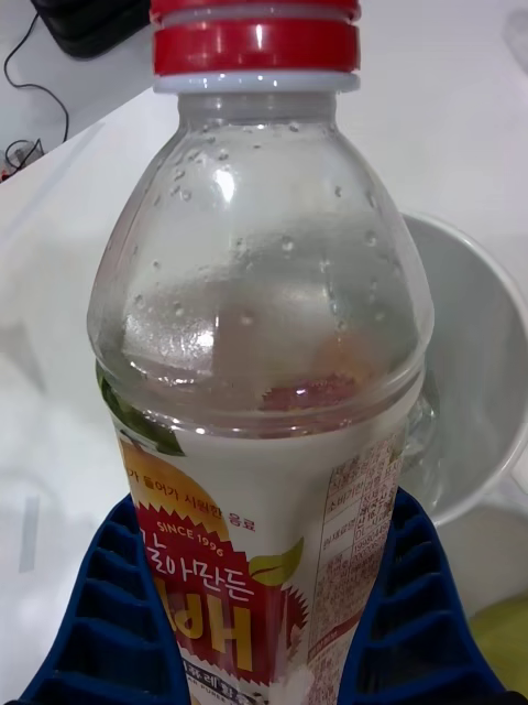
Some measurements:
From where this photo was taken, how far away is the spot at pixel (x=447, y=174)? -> Depth: 52.2 cm.
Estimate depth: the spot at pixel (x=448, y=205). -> About 51.1 cm.
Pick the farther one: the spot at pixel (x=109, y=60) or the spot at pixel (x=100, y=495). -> It would be the spot at pixel (x=109, y=60).
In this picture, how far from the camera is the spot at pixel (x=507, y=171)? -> 50.6 cm or so.
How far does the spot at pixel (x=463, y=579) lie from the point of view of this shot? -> Looks like 40.4 cm.
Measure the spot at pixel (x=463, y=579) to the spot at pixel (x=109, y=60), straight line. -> Just about 231.0 cm.
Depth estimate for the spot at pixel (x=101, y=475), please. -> Around 50.5 cm.
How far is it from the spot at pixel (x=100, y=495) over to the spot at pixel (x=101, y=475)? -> Roughly 2.2 cm in a straight line.
